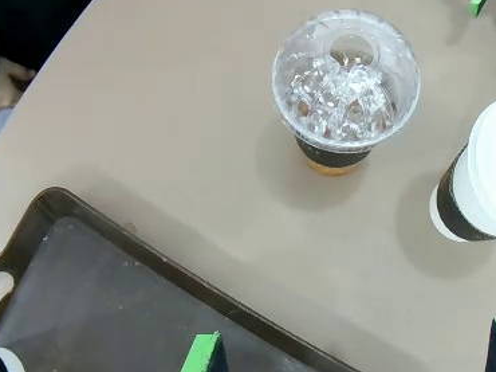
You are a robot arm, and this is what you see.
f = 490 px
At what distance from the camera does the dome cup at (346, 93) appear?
267 millimeters
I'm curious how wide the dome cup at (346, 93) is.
89 millimeters
